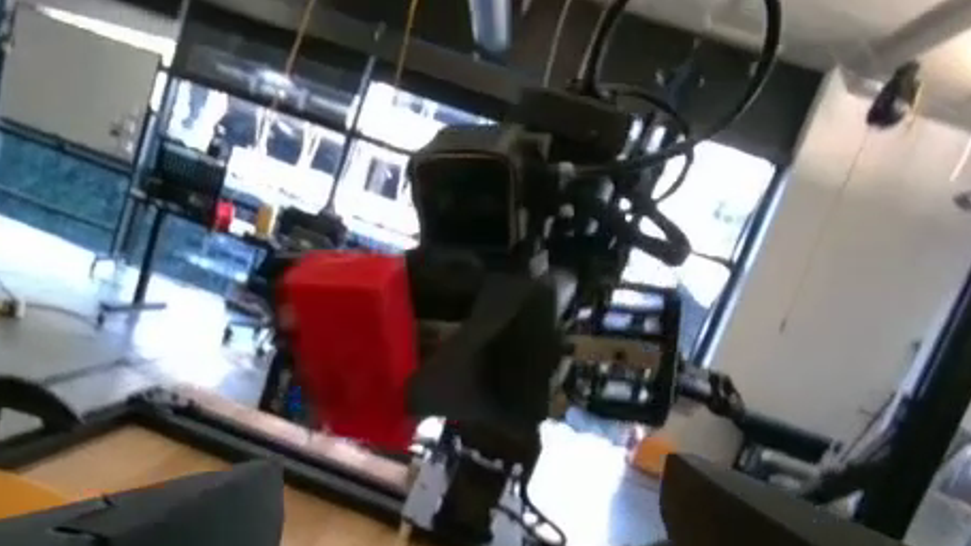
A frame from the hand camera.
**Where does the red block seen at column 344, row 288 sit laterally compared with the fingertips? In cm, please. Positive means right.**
-2.9

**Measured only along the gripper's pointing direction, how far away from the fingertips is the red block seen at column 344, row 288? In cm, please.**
9.8

